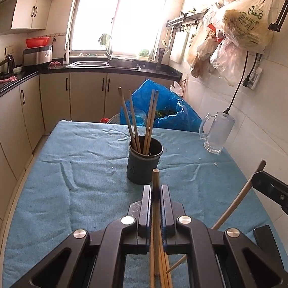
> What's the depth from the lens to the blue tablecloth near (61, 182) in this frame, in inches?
Somewhere near 13.7 in.
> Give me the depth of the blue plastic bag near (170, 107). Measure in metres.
Looks like 0.888 m.
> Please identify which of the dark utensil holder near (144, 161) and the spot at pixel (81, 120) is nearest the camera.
The dark utensil holder near (144, 161) is closest.
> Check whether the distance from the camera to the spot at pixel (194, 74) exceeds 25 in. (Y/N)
Y.
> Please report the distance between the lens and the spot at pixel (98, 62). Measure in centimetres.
About 153.3 cm.
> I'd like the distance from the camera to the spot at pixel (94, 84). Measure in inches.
53.2 in from the camera.
